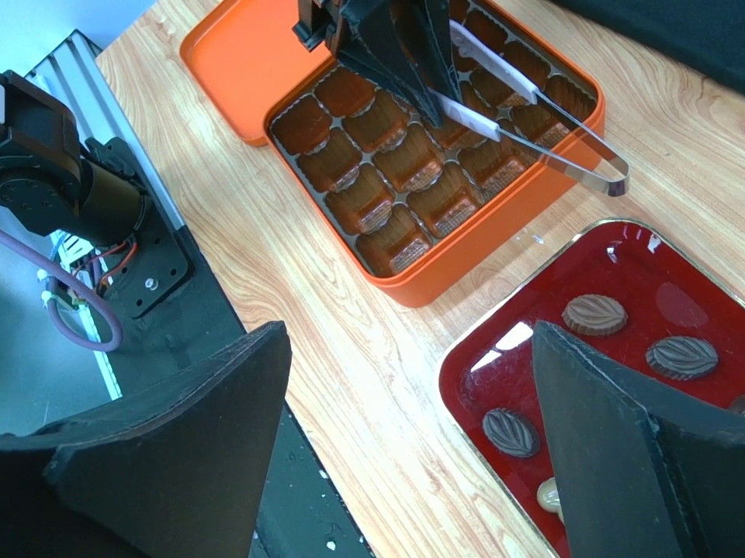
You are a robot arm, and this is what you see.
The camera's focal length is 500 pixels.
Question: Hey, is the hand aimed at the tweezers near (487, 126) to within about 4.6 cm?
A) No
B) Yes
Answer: A) No

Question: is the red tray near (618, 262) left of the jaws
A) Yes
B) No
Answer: B) No

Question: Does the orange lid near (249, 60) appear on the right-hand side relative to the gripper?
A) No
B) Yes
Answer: A) No

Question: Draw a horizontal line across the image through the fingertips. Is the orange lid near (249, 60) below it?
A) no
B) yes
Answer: A) no

